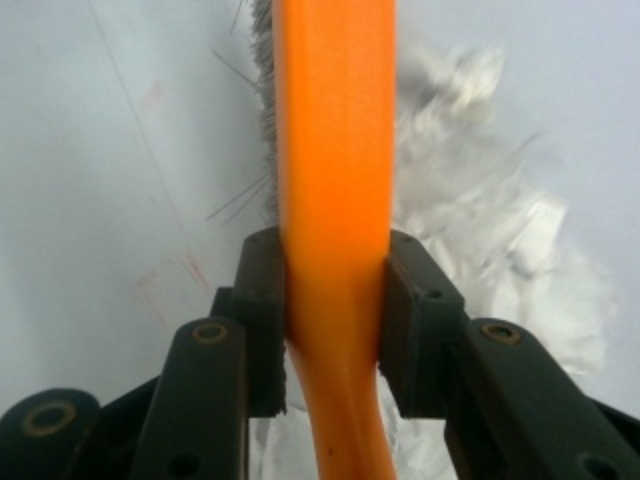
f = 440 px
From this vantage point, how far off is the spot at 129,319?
0.169 meters
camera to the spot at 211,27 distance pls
0.194 meters
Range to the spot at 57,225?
0.174 meters
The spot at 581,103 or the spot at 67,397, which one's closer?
the spot at 67,397
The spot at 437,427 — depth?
0.168 meters
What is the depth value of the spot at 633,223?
0.186 meters
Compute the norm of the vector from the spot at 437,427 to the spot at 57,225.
0.173 meters
